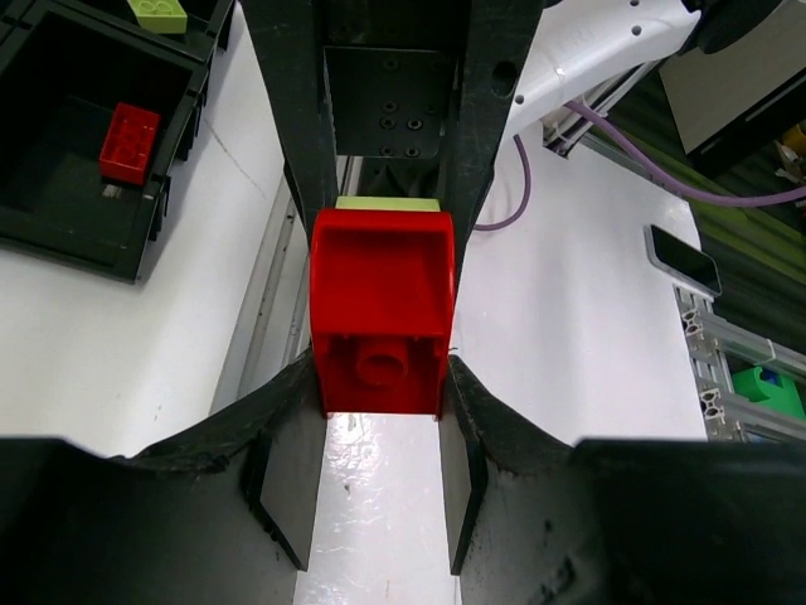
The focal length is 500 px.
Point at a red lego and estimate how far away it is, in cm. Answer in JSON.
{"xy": [132, 131], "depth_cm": 40.1}
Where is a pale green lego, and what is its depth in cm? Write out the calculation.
Pixel: (174, 18)
Endpoints: (136, 17), (187, 17)
Size in pixels = 187 − 136 = 51 px
True size ≈ 4.6 cm
Distance = focal length × true size / size in pixels = 500 × 4.6 / 51 = 45.1 cm
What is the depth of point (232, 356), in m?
0.391
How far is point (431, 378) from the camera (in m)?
0.129
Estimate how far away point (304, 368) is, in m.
0.124
